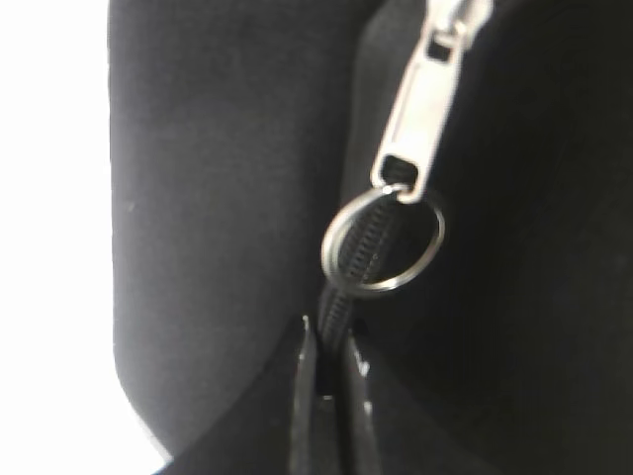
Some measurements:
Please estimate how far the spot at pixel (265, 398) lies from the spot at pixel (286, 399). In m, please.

0.004 meters

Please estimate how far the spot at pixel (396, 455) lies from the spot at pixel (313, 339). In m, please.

0.040 meters

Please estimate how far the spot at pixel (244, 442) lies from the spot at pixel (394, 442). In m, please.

0.021 meters

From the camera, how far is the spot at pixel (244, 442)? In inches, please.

2.7 inches

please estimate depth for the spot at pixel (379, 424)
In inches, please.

2.9 inches

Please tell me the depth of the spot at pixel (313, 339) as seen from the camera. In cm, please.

10.3 centimeters

